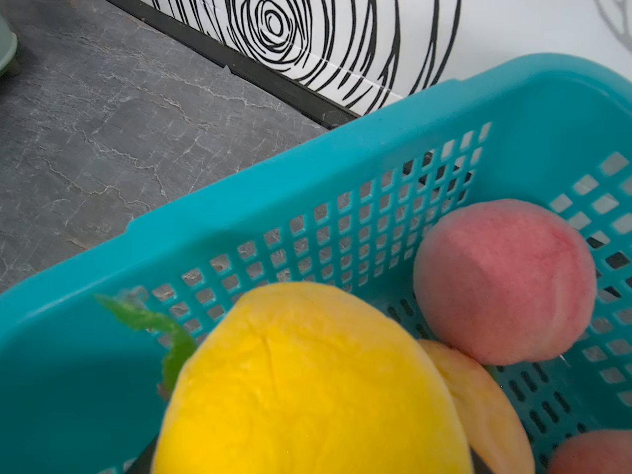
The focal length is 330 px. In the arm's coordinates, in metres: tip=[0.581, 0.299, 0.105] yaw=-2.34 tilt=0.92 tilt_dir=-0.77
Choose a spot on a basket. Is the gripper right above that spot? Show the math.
Basket: at (201, 224)
Going straight down, the gripper lands at: (306, 388)
Error right in the picture ≈ -0.035 m
Error up in the picture ≈ 0.047 m
Picture right, in the arm's axes = (cos(yaw), sin(yaw)) = (cos(-2.34), sin(-2.34)) = (-0.696, -0.718)
Picture up, in the arm's axes = (-sin(yaw), cos(yaw)) = (0.718, -0.696)
Move = error right × picture right + error up × picture up = -0.035 × (-0.696, -0.718) + 0.047 × (0.718, -0.696) = (0.058, -0.008) m
New position = tip + move = (0.581, 0.299) + (0.058, -0.008) = (0.639, 0.291) m
Length of the move = √(0.058² + (-0.008)²) = 0.059 m
Lined up (within 0.02 m)? 0.059 ≥ 0.02, so no
